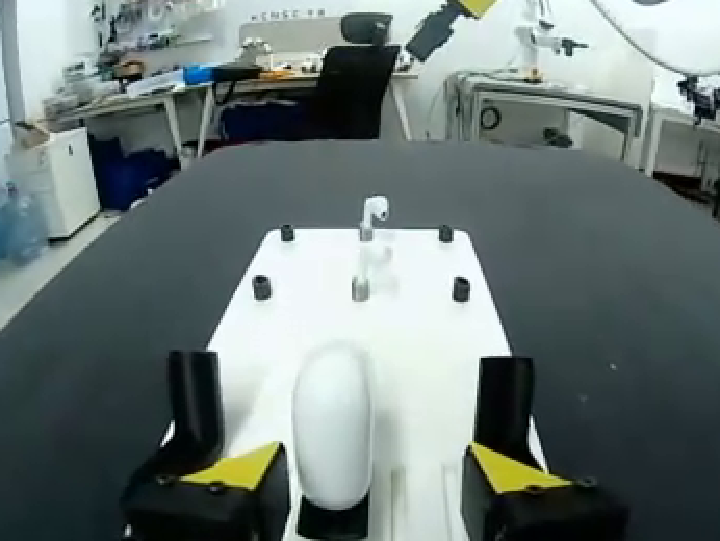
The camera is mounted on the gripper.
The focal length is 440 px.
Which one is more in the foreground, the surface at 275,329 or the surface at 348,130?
surface at 275,329

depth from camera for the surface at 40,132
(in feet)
6.6

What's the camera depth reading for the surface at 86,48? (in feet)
9.0

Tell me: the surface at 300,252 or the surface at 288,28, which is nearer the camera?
surface at 300,252

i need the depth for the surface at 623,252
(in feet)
1.1

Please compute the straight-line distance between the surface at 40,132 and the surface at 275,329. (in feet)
8.9

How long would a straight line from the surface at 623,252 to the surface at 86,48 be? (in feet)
12.9

